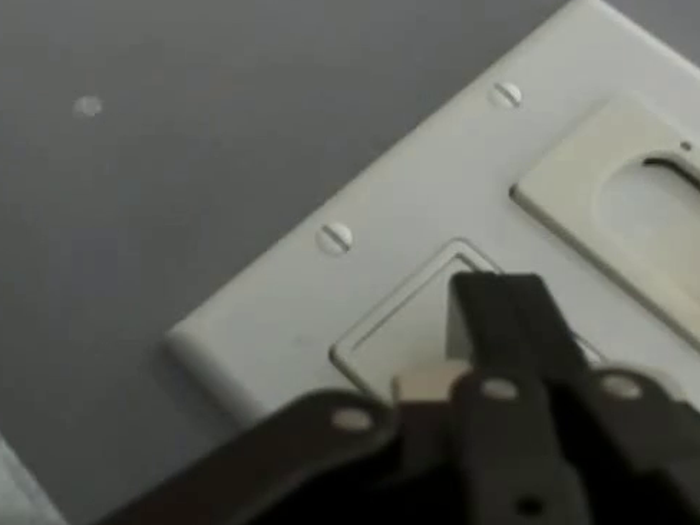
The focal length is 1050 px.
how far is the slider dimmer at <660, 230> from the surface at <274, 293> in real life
approx. 6.8cm
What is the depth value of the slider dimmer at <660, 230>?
approx. 18.6cm
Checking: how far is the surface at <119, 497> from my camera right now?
approx. 17.0cm
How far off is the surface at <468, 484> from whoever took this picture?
approx. 10.3cm
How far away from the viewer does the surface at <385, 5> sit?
approx. 21.6cm
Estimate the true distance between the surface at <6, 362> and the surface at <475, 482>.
approx. 10.6cm
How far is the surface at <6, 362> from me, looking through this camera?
approx. 18.1cm
